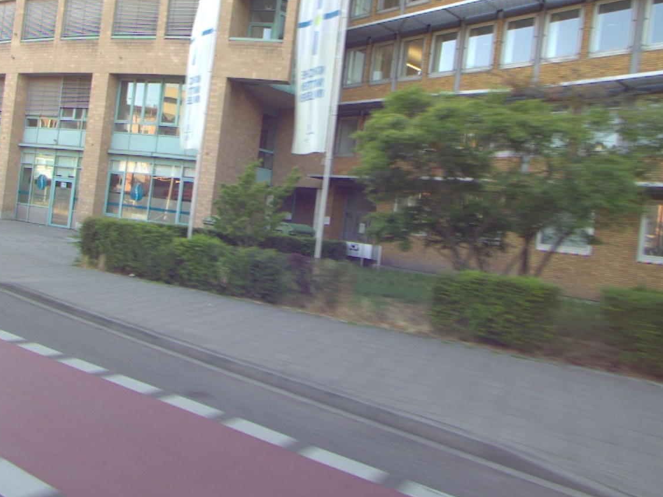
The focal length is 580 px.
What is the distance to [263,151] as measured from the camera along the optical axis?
29.0 metres

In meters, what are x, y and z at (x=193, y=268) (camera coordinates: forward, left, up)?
(10.72, 2.63, -0.36)

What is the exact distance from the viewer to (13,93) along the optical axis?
83.0 feet

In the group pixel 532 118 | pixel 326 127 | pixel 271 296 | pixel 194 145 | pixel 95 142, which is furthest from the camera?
pixel 95 142

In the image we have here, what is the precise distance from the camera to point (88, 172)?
23.8m

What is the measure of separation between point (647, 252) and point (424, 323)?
40.2 ft

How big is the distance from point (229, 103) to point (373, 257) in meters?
8.48

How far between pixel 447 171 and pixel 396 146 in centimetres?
107

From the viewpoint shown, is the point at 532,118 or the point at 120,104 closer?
the point at 532,118

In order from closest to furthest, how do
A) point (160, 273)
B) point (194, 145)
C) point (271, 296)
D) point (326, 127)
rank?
point (271, 296), point (160, 273), point (326, 127), point (194, 145)

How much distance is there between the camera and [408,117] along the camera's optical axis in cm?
884

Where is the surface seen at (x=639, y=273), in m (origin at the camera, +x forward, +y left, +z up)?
(18.88, -9.11, -0.69)

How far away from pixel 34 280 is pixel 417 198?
7344 mm

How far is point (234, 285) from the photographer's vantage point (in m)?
10.3

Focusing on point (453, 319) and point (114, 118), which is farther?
point (114, 118)

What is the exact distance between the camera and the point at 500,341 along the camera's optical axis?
8827 millimetres

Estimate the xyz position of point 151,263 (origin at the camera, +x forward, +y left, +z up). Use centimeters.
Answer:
(1131, 366, -30)

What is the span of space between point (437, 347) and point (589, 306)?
394 inches

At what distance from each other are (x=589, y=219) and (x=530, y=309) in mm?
2416

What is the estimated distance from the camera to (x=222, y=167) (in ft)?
76.1

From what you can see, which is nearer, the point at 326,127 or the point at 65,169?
the point at 326,127

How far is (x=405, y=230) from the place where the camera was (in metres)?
11.0

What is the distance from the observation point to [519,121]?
8347 mm
